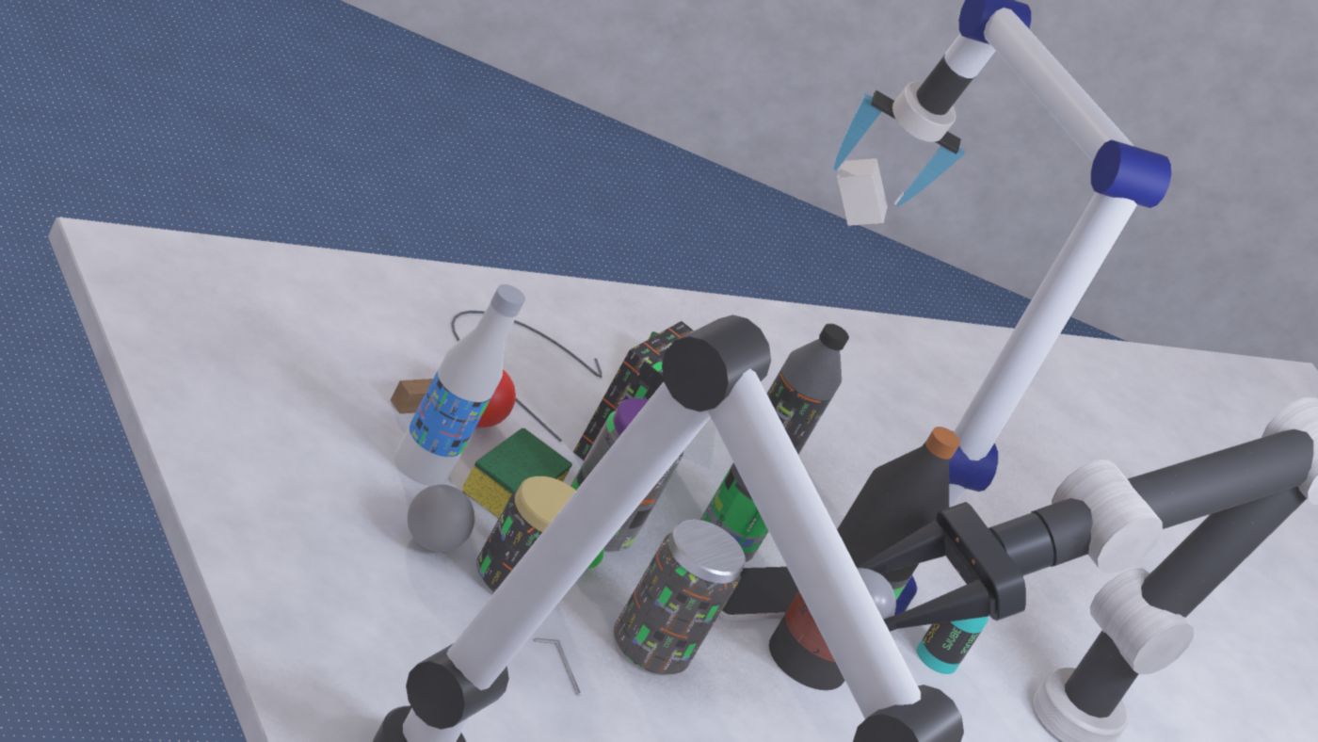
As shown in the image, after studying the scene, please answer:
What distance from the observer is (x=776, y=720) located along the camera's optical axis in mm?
3570

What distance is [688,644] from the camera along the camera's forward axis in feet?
11.555

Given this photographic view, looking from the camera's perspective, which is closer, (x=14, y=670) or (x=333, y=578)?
(x=333, y=578)

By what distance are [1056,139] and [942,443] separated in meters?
2.830

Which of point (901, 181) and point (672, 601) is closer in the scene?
point (672, 601)

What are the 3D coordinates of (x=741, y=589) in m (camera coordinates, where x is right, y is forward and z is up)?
(0.085, 3.704, -0.226)

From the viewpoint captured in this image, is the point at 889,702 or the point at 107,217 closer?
the point at 889,702

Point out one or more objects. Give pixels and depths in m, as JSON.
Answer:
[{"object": "jar", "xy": [680, 597], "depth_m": 3.484}]

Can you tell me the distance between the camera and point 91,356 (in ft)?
16.744

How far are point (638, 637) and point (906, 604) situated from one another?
0.387 metres

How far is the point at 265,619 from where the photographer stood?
3348 mm

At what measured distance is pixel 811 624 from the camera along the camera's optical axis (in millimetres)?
3605

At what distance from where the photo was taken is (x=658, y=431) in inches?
118.18

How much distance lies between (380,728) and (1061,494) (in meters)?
0.708

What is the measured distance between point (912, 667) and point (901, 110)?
63.4 cm

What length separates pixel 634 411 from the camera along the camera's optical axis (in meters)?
3.617

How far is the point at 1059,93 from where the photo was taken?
3.665m

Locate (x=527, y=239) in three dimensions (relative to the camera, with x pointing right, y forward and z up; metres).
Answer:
(-0.215, 5.856, 0.215)
